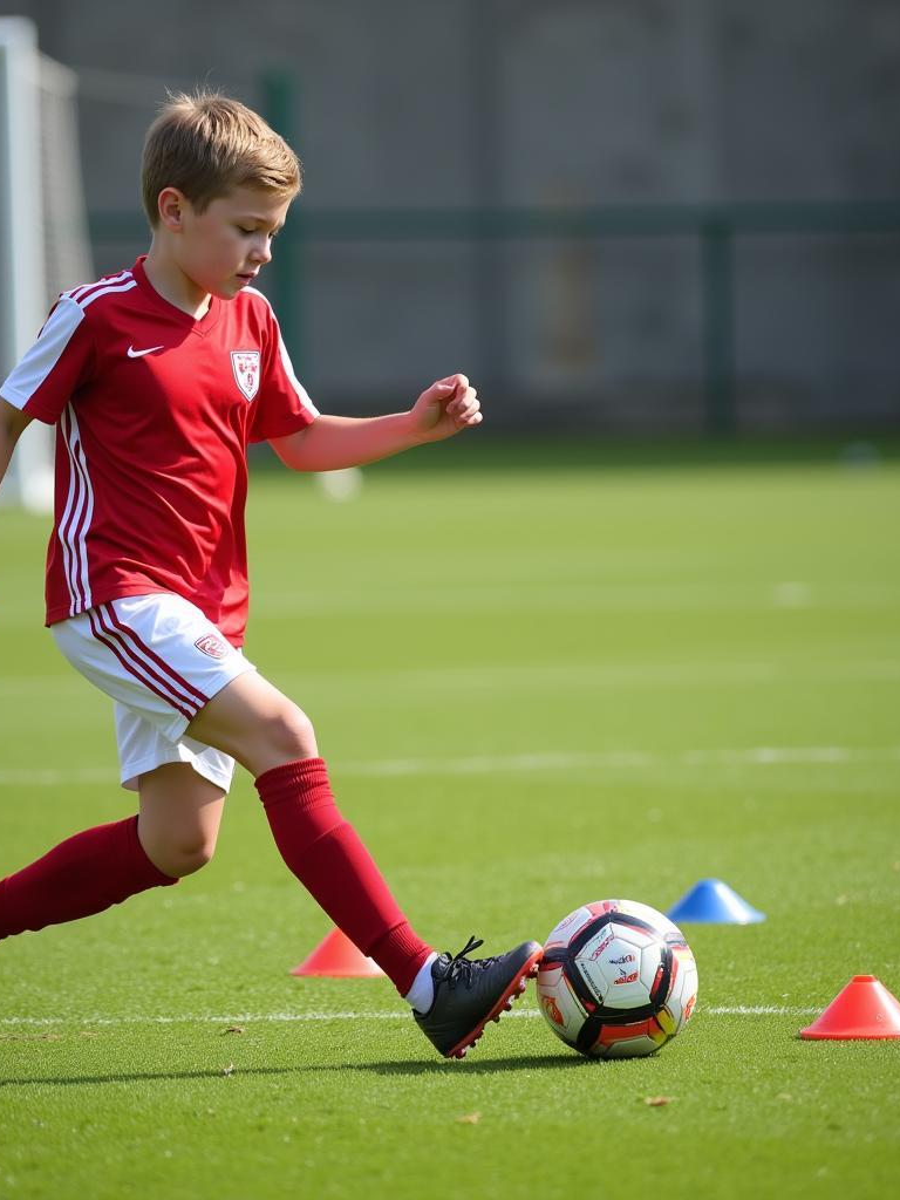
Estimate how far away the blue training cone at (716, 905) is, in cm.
1014.1
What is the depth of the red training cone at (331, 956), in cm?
956.2
